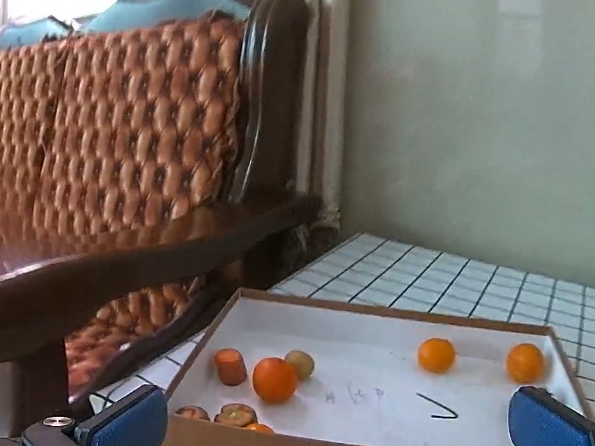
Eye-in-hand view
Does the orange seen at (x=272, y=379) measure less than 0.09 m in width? yes
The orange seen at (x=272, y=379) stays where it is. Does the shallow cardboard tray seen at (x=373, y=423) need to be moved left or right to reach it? left
